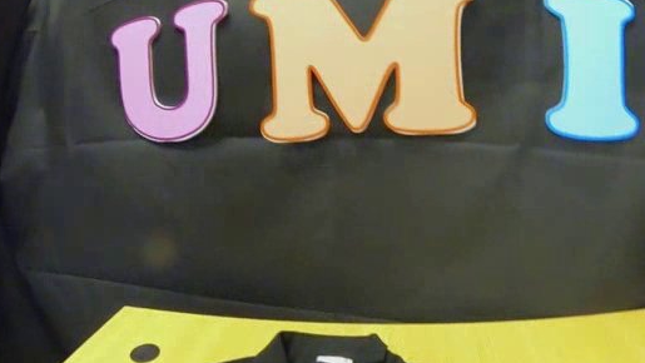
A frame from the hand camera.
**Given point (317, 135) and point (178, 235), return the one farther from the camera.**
point (178, 235)

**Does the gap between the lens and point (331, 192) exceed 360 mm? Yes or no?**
yes

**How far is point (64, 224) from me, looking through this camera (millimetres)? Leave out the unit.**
863

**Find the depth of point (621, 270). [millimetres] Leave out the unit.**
574

